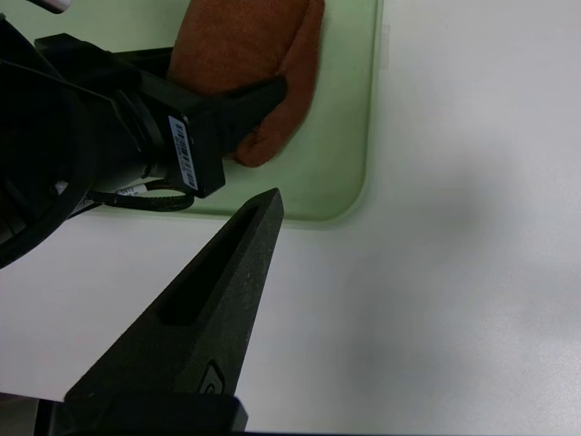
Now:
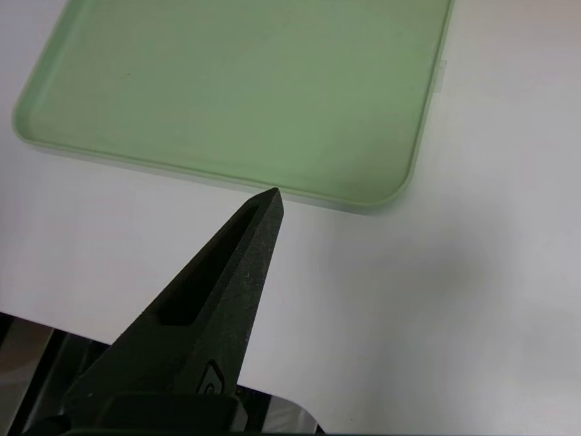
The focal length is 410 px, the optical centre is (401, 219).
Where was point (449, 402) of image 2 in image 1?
[446, 420]
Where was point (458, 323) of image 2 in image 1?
[445, 337]
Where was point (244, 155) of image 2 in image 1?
hidden
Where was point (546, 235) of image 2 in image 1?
[529, 225]
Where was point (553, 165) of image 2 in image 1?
[529, 139]
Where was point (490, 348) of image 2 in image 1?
[482, 359]
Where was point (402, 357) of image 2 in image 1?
[391, 380]
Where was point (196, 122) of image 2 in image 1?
hidden
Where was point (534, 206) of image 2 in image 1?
[513, 192]
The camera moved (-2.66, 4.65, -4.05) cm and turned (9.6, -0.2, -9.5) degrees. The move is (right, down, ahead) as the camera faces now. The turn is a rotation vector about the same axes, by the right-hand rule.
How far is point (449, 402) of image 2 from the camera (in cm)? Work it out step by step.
In image 1: (446, 420)
Lens distortion: small
Without the rotation = (446, 420) rotated by (-9.6, 0.2, 9.5) degrees = (409, 519)
Shift in y = 519 - 402 = 117 px
Pixels from centre = 519 - 219 = 300 px
Depth = (focal length * move down - pixels from centre * move ahead) / shift = (410 * 4.65 - 300 * (-4.05)) / 117 = (1906.5 - (-1215)) / 117 = 3121.5 / 117 = 26.7 cm
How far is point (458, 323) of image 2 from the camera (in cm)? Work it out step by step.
In image 1: (445, 337)
Lens distortion: small
Without the rotation = (445, 337) rotated by (-9.6, 0.2, 9.5) degrees = (422, 422)
Shift in y = 422 - 323 = 99 px
Pixels from centre = 422 - 219 = 203 px
Depth = (focal length * move down - pixels from centre * move ahead) / shift = (410 * 4.65 - 203 * (-4.05)) / 99 = (1906.5 - (-822.15)) / 99 = 2728.65 / 99 = 27.6 cm
